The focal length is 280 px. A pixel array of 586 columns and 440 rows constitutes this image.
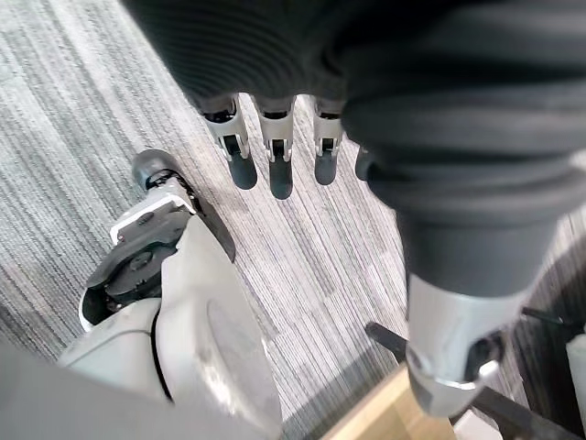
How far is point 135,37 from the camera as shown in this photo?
365 mm

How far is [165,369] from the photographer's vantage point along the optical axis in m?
0.079

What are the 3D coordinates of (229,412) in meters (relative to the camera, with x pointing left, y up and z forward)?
(0.020, -0.052, 0.078)

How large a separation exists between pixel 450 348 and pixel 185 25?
0.244 ft

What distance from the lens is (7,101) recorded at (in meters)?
0.325

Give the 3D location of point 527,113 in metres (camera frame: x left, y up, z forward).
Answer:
(-0.029, 0.015, 0.036)

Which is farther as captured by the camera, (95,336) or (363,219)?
(363,219)

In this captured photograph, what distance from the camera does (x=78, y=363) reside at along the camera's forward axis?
81 mm

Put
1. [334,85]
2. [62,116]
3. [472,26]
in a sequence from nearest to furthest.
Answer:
[472,26] < [334,85] < [62,116]

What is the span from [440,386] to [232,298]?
0.092 meters

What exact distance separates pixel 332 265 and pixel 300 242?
75mm

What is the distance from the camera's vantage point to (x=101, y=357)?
0.268 feet

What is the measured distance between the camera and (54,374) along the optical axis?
0.047 meters

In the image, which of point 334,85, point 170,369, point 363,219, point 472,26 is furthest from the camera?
point 363,219

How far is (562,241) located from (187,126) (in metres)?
0.937

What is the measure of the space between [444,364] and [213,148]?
410mm

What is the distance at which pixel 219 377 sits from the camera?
0.081 metres

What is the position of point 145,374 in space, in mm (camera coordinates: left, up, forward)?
(44, -41, 77)

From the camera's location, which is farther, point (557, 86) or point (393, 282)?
point (393, 282)

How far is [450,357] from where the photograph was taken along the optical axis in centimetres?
5.6

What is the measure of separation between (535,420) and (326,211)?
36.0 centimetres

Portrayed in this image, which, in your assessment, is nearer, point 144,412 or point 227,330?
point 144,412

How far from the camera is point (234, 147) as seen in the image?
134 millimetres
